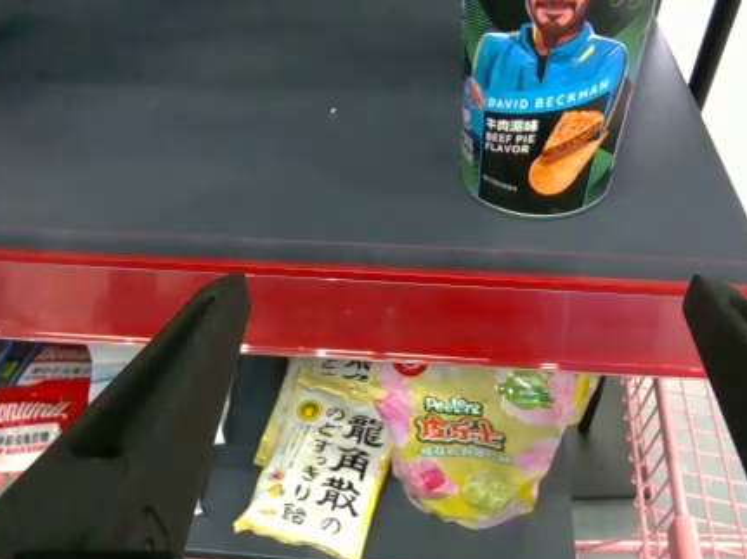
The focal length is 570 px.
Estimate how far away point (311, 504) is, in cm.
56.4
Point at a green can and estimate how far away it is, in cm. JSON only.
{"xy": [552, 49], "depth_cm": 18.6}
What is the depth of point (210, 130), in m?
0.29
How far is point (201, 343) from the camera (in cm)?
10.0
